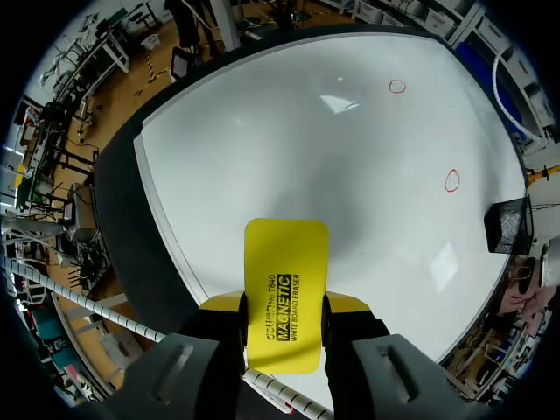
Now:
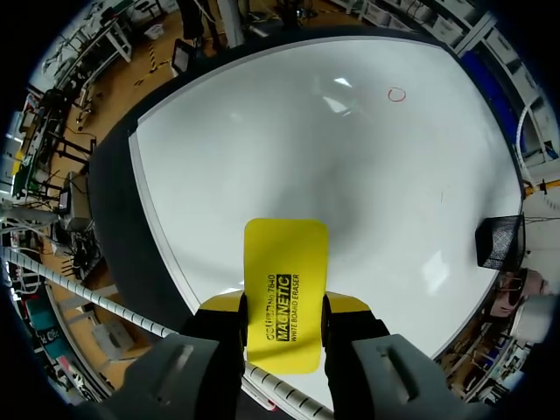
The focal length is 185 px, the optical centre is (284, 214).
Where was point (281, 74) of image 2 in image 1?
[280, 75]
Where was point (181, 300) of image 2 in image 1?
[194, 307]
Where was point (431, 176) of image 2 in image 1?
[435, 164]
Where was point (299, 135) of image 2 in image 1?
[304, 131]
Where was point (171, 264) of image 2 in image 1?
[181, 268]
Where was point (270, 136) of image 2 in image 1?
[275, 134]
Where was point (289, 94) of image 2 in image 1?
[290, 93]
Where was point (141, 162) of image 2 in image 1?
[146, 167]
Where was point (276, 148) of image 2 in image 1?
[282, 145]
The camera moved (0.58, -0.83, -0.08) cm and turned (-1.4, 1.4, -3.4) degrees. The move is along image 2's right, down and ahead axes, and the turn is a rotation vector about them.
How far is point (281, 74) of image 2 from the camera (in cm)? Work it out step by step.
In image 1: (280, 75)
Lens distortion: too large to triangulate
Estimated depth ~ 19.3 cm
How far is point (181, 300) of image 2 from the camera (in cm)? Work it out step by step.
In image 1: (194, 307)
Lens distortion: too large to triangulate
Estimated depth ~ 17.2 cm
